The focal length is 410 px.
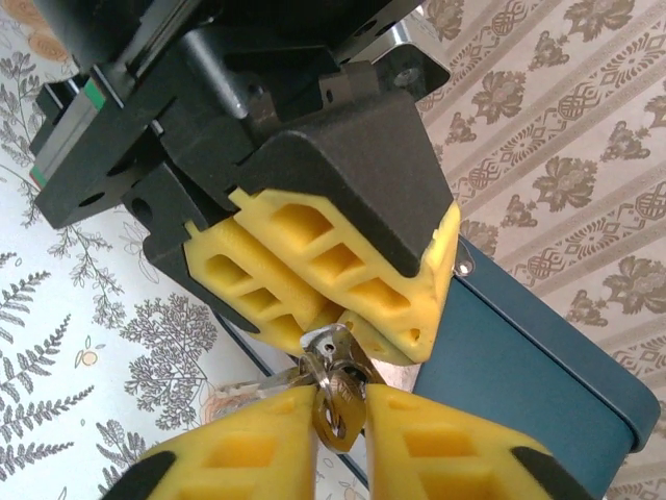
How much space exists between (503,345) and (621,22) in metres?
0.482

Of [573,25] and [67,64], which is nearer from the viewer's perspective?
[67,64]

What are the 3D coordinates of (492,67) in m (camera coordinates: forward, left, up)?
(0.528, -0.205, 0.239)

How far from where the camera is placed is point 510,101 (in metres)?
0.519

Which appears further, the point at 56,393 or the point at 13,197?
the point at 13,197

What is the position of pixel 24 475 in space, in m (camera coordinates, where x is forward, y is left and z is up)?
(0.183, 0.141, -0.102)

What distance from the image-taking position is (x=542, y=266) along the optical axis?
513 millimetres

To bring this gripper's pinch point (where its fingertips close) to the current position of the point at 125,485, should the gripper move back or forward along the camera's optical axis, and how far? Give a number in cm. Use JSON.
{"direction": "back", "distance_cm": 3.8}

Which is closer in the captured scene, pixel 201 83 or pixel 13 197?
pixel 201 83

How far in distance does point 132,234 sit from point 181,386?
110 mm

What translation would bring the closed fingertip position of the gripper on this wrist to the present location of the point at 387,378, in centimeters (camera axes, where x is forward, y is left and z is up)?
(1.3, -1.2, 0.2)

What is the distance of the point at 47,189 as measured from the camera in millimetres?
94

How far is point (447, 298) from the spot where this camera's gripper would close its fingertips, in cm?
6.5

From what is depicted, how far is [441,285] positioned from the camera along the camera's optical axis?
0.090 meters

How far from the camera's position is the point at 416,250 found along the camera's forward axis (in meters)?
0.080

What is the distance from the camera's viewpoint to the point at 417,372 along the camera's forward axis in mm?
126

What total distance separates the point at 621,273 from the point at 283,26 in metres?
0.512

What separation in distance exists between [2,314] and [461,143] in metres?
0.532

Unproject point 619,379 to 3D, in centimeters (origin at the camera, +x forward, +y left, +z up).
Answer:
(13.2, -9.3, -4.3)

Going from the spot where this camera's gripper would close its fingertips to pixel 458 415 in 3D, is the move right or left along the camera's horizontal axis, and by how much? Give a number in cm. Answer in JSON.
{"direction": "right", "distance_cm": 2.1}

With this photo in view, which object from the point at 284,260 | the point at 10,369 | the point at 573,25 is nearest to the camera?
the point at 284,260

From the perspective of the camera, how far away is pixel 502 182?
0.535m

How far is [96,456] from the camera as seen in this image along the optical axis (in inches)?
7.93

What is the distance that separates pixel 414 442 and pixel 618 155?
50.4 centimetres

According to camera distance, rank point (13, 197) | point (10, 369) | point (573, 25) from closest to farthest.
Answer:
point (10, 369)
point (13, 197)
point (573, 25)

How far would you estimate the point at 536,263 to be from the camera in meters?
0.517

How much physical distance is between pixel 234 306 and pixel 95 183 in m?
0.042
